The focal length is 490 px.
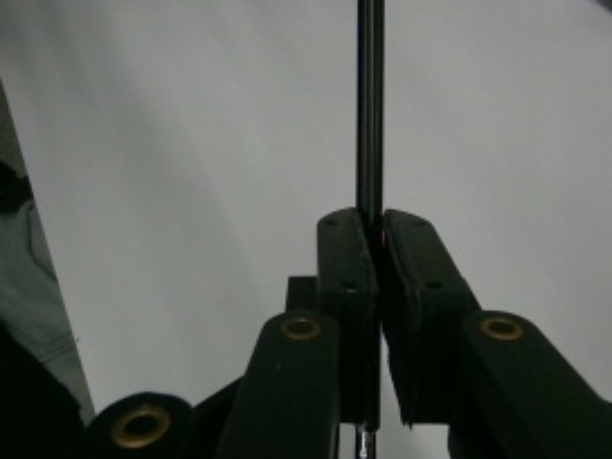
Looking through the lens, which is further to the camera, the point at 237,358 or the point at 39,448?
the point at 39,448

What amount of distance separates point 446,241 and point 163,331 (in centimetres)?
12.9

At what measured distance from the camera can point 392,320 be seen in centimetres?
8.6

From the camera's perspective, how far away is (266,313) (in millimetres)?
211

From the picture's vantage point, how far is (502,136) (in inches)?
8.25

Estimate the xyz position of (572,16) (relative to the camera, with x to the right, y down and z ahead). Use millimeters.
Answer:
(123, -98, 217)

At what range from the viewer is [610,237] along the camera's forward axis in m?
0.190

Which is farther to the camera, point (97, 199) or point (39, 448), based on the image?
point (39, 448)

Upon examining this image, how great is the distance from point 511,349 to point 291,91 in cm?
19.5

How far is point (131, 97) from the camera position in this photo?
0.835ft

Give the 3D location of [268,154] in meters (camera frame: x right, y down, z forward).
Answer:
(-0.017, -0.036, 0.230)

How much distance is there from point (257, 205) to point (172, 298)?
0.184 ft

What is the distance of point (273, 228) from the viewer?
0.220 m

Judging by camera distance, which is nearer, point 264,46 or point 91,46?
point 264,46

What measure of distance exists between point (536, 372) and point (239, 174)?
0.611 ft

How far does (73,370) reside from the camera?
328mm

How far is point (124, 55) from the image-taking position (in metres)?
0.263

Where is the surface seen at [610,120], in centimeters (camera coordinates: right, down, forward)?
(13.1, -4.7, 20.2)

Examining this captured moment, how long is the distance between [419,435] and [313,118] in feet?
0.473

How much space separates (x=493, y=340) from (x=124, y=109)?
23.5 centimetres

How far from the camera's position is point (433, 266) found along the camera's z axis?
80 millimetres

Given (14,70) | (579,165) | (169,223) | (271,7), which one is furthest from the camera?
(14,70)

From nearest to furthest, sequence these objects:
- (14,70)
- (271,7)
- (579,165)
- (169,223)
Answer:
(579,165) → (169,223) → (271,7) → (14,70)
